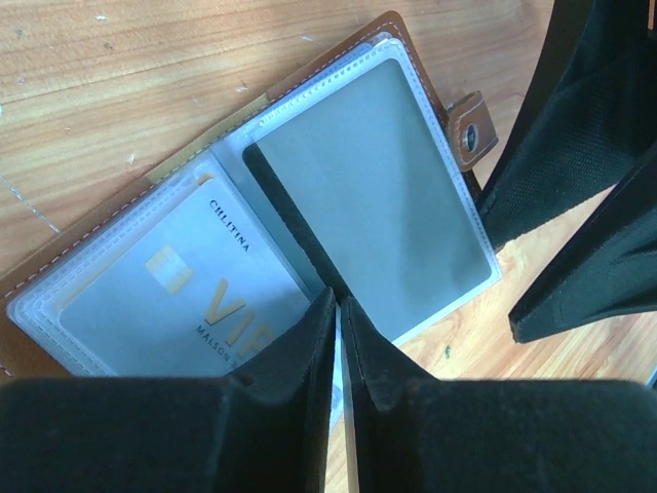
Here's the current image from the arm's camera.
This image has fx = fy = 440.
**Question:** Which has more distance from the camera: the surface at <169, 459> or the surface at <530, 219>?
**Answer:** The surface at <530, 219>

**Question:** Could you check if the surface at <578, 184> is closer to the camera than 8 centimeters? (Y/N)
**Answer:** N

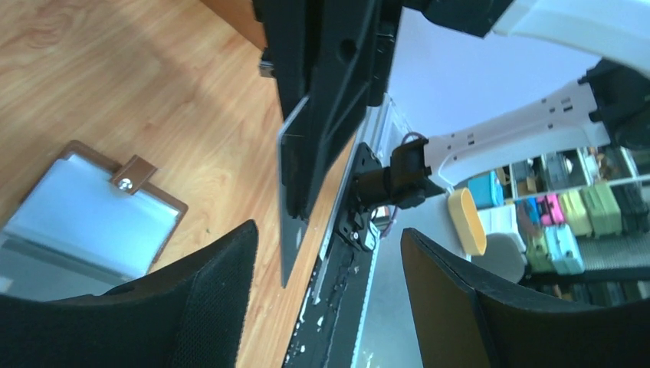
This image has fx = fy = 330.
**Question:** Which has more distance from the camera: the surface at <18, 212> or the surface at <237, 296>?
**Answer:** The surface at <18, 212>

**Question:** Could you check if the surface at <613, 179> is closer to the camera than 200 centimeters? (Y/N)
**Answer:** N

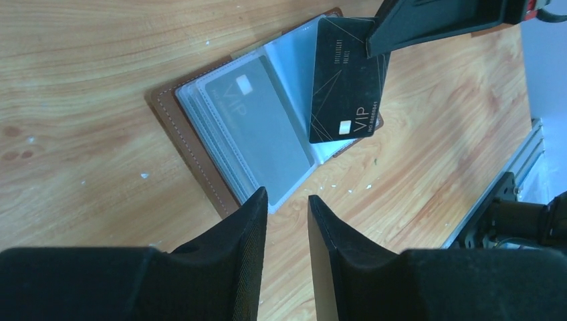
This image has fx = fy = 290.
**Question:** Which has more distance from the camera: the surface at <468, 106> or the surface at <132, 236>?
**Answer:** The surface at <468, 106>

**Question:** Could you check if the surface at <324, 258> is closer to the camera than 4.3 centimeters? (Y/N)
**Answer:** N

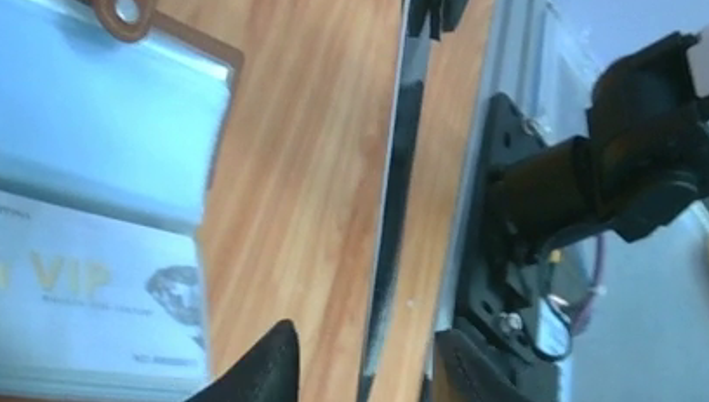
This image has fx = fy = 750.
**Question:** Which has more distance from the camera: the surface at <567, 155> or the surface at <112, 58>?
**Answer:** The surface at <567, 155>

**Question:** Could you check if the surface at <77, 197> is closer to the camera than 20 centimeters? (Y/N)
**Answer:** N

